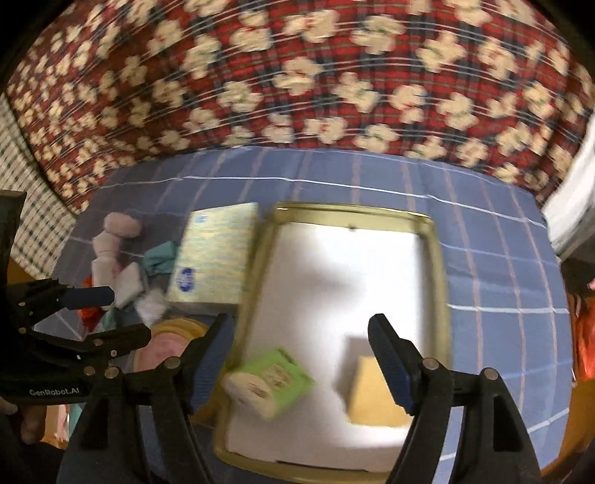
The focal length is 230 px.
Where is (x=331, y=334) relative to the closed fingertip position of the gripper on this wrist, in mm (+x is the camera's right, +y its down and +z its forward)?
(32, 44, 96)

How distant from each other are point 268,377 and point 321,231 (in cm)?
18.6

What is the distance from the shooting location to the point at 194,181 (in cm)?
39.4

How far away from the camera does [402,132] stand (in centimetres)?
34.3

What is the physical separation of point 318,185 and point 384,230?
0.134 metres

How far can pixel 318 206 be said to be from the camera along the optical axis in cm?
26.8

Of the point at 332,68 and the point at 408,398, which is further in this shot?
the point at 332,68

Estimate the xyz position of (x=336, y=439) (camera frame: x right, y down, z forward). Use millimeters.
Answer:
(35, 177, 167)

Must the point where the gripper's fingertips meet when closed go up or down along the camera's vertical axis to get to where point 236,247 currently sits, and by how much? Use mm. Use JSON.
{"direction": "up", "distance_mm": 46}

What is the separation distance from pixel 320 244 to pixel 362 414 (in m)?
0.197

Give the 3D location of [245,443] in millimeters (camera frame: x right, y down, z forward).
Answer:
(-55, 186, 166)

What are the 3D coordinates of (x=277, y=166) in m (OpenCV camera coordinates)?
(-0.041, -0.160, 0.388)

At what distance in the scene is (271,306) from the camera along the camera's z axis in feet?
0.804

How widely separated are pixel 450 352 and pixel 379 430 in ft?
0.334

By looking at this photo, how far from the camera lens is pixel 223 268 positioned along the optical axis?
0.732ft

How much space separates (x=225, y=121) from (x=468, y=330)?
51.7 centimetres

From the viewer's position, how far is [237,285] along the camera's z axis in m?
0.213

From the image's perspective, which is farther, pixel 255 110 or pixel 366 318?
pixel 255 110

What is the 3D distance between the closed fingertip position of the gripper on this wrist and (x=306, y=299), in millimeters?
118

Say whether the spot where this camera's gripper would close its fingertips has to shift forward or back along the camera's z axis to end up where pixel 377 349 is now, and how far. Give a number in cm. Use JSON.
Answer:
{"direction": "back", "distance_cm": 3.5}

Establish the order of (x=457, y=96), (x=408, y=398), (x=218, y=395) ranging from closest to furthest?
(x=408, y=398) → (x=218, y=395) → (x=457, y=96)

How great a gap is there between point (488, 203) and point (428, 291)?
9.96 inches

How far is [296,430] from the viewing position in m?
0.175

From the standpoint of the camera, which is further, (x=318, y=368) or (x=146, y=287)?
(x=146, y=287)

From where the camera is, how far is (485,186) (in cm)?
32.8

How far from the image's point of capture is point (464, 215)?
297 millimetres

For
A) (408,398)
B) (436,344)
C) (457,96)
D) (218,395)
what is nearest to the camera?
(408,398)
